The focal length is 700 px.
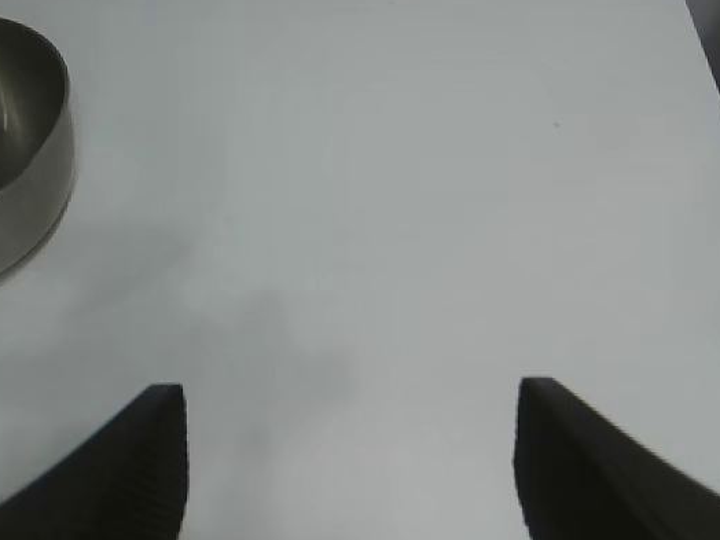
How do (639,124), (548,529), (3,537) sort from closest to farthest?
(3,537) → (548,529) → (639,124)

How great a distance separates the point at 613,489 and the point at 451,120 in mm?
456

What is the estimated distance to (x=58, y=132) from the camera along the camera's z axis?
1.271 feet

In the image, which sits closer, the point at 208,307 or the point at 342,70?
the point at 208,307

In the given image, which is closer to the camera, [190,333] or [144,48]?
[190,333]

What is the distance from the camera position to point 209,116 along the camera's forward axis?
51.9 centimetres

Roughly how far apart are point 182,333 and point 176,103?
21.2 centimetres

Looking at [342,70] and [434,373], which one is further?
[342,70]

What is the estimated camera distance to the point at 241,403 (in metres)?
0.37

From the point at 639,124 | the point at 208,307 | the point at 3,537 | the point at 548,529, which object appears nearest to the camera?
the point at 3,537

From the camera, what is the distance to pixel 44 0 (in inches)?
24.34

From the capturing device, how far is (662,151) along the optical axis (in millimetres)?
497

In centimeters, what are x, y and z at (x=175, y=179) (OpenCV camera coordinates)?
(-12.6, -6.2, 47.4)

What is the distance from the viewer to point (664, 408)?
37.2 centimetres

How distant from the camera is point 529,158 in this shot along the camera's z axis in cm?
49.2

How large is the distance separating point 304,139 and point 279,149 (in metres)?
0.02

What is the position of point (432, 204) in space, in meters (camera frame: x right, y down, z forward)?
(0.047, -0.044, 0.464)

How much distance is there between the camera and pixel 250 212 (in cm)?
45.6

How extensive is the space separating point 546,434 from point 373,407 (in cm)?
26.6

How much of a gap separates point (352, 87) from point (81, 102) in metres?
0.21

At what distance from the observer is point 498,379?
38.0 centimetres

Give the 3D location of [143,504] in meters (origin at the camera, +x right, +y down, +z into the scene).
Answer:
(-0.030, 0.033, 0.098)

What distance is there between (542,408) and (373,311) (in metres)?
0.30
